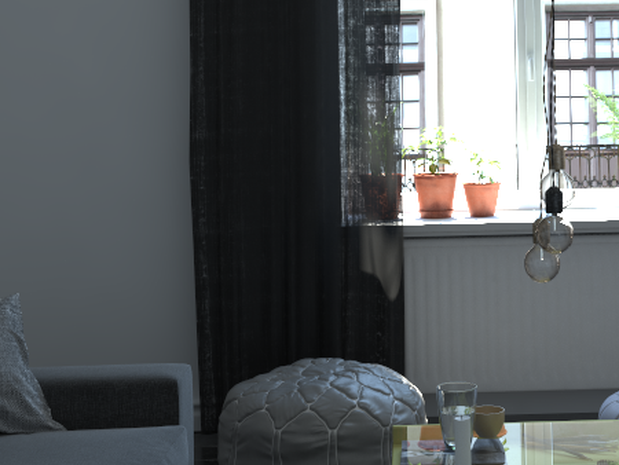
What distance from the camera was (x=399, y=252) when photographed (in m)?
4.55

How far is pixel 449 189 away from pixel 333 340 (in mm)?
774

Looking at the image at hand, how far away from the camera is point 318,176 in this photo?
4.57 metres

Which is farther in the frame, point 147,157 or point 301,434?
point 147,157

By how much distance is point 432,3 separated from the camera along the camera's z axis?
5.07 meters

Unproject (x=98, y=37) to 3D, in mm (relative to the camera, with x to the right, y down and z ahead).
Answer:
(-810, -751, 4708)

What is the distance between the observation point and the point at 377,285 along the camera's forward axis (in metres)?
4.59

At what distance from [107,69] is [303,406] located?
1.65m

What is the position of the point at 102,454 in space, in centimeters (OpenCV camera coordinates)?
(-50, 53, 313)

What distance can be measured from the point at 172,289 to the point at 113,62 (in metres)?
0.90

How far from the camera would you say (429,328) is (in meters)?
4.74

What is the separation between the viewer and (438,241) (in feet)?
15.4

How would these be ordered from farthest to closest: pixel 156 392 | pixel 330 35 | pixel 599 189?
1. pixel 599 189
2. pixel 330 35
3. pixel 156 392

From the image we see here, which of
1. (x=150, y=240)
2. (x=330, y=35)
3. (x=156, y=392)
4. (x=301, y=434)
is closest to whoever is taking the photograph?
(x=156, y=392)

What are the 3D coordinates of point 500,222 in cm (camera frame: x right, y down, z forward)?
(73, -4, 464)

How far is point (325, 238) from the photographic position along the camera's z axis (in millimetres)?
4559

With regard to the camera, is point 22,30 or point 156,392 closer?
point 156,392

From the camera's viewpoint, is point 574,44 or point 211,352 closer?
point 211,352

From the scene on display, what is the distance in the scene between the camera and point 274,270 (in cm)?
460

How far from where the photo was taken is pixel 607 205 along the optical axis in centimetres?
509

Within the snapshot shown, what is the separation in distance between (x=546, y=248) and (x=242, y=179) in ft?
7.58

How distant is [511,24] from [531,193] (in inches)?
28.6

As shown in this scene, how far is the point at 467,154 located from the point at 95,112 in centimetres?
154
